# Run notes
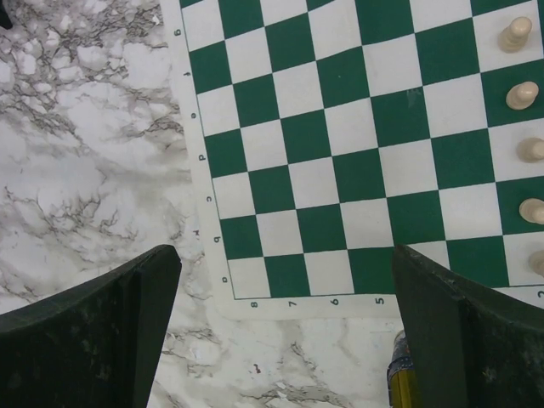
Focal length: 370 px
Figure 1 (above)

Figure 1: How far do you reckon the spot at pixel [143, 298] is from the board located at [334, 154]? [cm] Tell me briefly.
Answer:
Close to 20.1 cm.
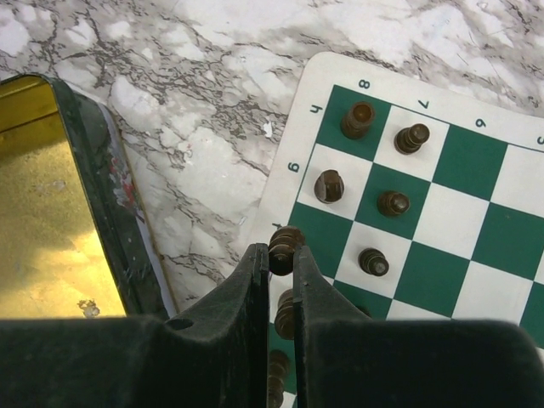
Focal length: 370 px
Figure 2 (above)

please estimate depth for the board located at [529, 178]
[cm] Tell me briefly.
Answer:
Maybe 21.0 cm.
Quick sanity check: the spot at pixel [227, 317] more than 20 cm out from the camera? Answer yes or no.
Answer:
no
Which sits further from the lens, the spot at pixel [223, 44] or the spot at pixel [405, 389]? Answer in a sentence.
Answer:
The spot at pixel [223, 44] sits farther back.
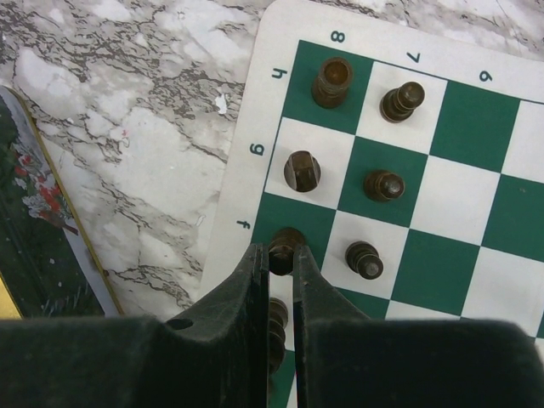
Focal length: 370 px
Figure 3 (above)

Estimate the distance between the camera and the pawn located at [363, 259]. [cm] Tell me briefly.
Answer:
15.6 cm.
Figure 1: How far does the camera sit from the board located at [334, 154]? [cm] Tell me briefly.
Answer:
Somewhere near 28.4 cm.
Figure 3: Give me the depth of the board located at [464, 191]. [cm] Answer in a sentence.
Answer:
The camera is 17.5 cm from the board located at [464, 191].
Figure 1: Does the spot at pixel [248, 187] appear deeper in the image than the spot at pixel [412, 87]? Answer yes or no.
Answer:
yes
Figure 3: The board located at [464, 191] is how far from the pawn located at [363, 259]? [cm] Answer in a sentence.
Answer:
They're about 6.6 cm apart.
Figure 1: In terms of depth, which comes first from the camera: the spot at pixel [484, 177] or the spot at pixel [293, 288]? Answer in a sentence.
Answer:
The spot at pixel [484, 177] sits closer.
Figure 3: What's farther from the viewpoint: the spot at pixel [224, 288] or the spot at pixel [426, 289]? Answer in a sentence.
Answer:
The spot at pixel [426, 289] is further.
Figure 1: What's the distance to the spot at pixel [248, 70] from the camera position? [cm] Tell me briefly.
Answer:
About 30.6 cm.
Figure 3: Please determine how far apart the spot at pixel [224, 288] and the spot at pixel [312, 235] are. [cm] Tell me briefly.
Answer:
Estimated: 8.9 cm.
